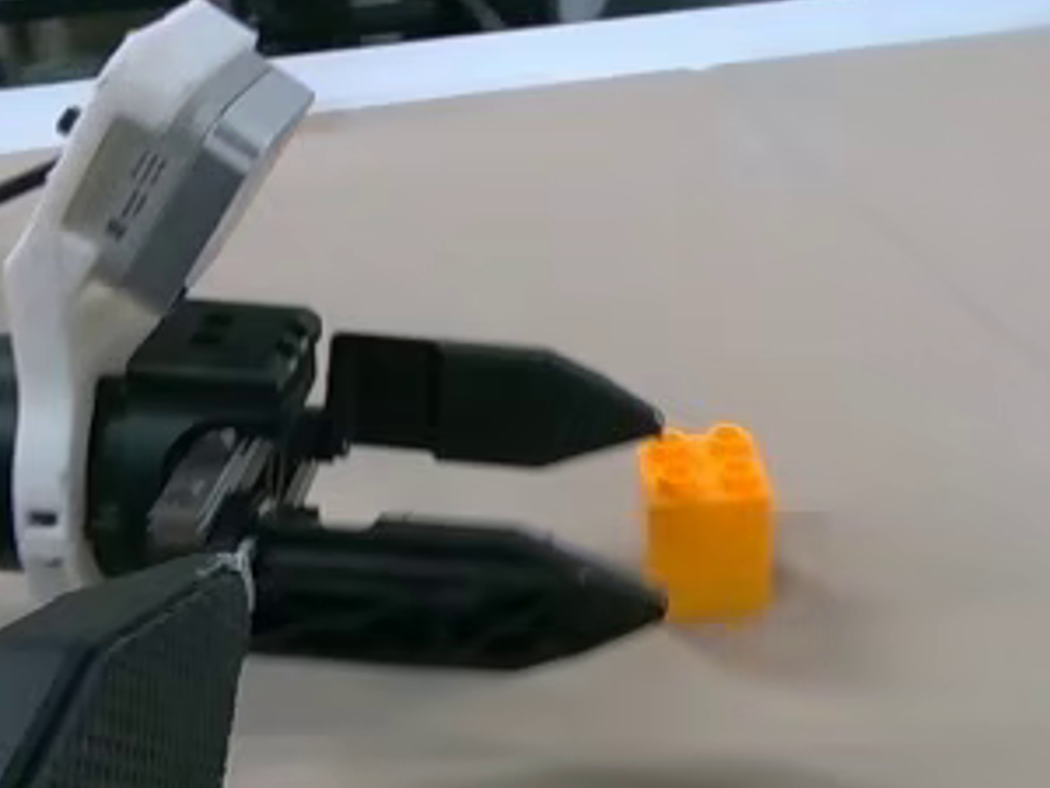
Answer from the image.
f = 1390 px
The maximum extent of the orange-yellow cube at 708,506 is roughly 4.6cm.
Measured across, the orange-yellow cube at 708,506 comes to 3.0cm.
